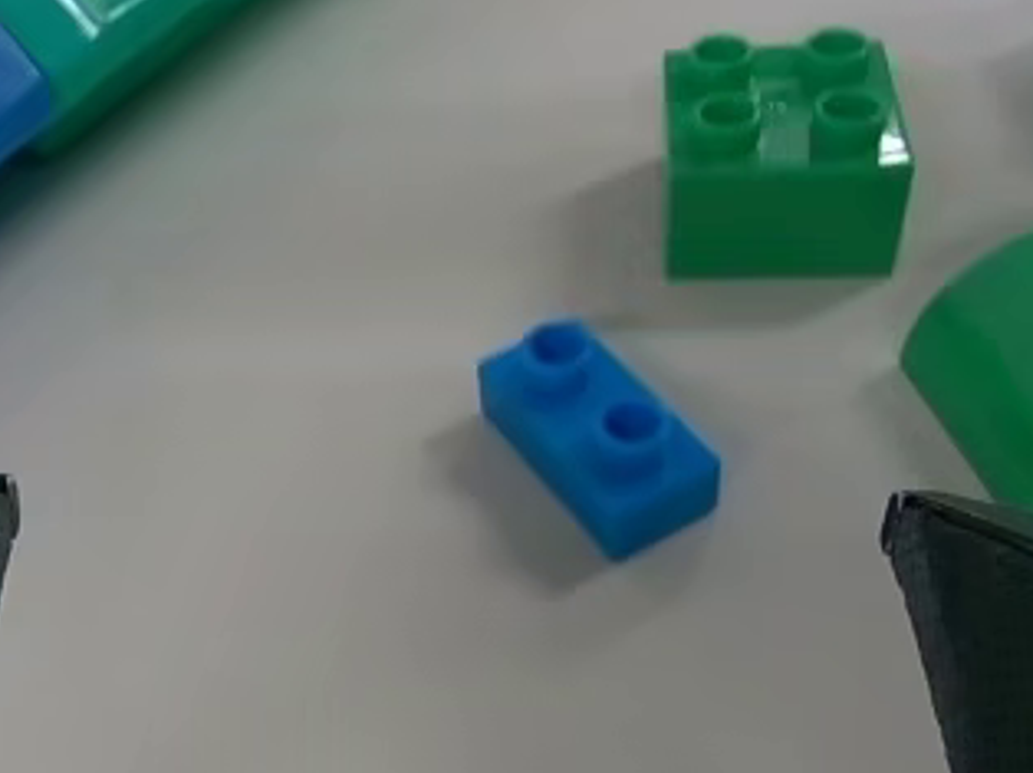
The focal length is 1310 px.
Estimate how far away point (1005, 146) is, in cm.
19.3
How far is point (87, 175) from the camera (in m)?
0.229
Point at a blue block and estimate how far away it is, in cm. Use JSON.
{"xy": [597, 442], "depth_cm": 15.2}
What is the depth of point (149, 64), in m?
0.240
